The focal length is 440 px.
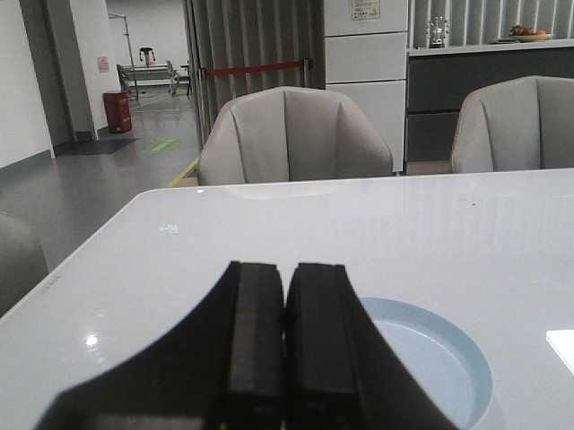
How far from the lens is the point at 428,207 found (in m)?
0.722

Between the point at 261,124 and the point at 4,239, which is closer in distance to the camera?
the point at 4,239

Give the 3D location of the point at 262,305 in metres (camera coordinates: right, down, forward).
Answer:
(-0.005, 0.024, 0.095)

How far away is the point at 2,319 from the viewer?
0.498 meters

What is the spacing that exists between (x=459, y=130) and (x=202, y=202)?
61.6 centimetres

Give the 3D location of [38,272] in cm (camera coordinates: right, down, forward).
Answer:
(-41.6, 13.0, 74.0)

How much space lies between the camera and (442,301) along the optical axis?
470 mm

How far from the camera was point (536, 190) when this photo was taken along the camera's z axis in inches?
29.89

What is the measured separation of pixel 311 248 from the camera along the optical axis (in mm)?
612

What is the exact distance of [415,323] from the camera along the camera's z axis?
43.3 centimetres

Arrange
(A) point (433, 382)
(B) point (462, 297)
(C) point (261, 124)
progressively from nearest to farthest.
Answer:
(A) point (433, 382) → (B) point (462, 297) → (C) point (261, 124)

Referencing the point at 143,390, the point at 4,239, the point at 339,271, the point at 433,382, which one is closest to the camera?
the point at 143,390

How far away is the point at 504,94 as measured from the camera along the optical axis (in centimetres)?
106.1

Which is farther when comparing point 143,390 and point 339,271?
point 339,271

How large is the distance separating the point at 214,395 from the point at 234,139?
108.7cm

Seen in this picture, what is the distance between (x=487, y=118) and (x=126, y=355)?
0.946 m

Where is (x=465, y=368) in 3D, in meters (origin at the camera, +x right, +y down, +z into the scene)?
(0.149, 0.146, 0.373)

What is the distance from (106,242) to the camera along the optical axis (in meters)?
0.685

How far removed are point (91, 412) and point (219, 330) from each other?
2.7cm

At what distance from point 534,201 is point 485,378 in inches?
17.90

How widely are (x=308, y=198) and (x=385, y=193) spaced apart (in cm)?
14.0

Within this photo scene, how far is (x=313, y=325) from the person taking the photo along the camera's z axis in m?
0.087

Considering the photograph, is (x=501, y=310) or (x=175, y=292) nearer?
(x=501, y=310)
